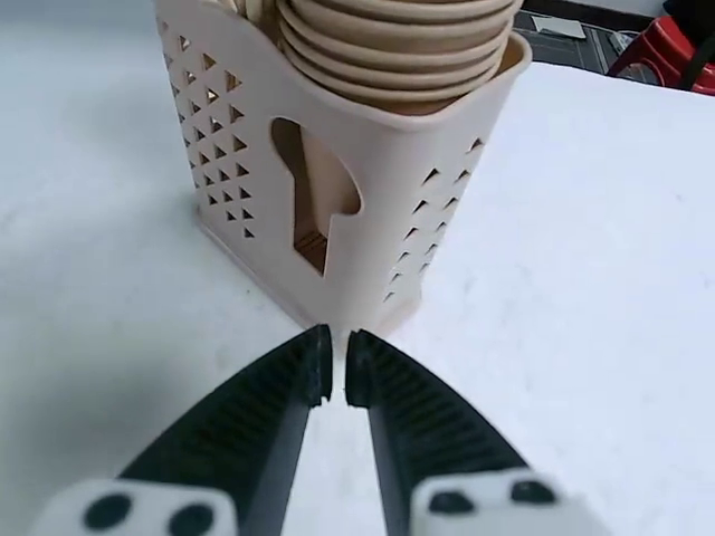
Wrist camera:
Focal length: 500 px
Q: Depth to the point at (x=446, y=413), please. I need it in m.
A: 0.100 meters
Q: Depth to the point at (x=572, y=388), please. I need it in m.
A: 0.274 meters
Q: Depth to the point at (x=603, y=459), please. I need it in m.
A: 0.254 meters
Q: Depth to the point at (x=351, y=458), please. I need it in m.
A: 0.240 meters
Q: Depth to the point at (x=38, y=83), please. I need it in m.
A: 0.363 meters
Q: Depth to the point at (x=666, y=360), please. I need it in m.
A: 0.291 meters
